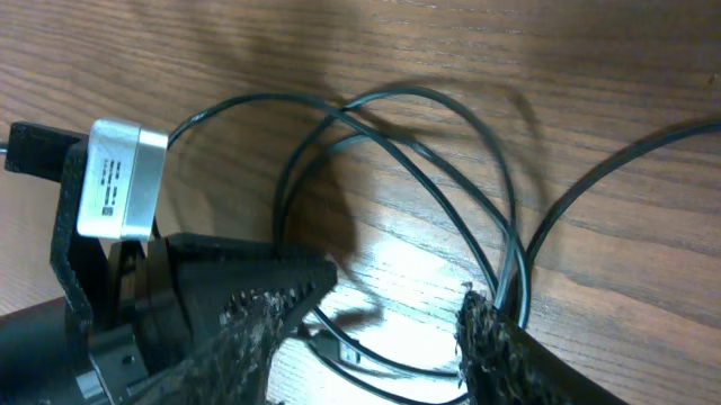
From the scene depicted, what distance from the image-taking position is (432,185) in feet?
0.63

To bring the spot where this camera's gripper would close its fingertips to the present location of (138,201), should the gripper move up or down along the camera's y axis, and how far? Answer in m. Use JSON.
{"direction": "up", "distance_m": 0.035}

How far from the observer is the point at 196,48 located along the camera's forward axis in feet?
0.79

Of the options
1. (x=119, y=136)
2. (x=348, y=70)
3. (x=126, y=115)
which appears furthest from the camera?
(x=126, y=115)

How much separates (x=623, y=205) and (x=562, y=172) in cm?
2.9

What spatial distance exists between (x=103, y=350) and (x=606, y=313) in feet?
0.69

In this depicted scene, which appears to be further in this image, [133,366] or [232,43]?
[232,43]

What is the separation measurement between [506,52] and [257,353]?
167 mm

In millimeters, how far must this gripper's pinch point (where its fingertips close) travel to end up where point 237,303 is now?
86

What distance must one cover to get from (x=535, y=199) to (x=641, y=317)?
0.230 ft

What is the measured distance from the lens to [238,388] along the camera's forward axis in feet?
0.25

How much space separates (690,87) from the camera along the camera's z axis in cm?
14.9

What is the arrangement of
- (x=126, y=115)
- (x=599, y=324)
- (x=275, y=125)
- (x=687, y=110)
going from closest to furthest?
1. (x=687, y=110)
2. (x=599, y=324)
3. (x=275, y=125)
4. (x=126, y=115)

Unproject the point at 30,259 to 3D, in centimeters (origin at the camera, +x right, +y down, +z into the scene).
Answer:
(-30.8, 5.5, 34.1)

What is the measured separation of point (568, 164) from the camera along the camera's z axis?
6.64 inches

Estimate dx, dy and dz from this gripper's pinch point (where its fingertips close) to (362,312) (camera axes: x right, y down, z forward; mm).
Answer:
(3, 31, 123)

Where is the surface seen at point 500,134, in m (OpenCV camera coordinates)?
(0.070, -0.032, 0.178)

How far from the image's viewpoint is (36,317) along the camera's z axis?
0.14 m

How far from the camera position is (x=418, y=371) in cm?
20.8

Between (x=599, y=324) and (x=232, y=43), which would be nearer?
(x=599, y=324)

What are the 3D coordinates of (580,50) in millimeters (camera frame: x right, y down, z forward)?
(100, -67, 161)

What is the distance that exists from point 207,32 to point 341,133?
11.6 cm

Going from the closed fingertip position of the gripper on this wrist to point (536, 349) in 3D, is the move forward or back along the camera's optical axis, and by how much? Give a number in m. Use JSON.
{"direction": "back", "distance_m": 0.029}

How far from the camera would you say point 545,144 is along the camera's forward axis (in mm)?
171

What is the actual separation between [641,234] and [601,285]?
0.03 meters

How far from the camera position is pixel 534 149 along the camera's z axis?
0.568ft
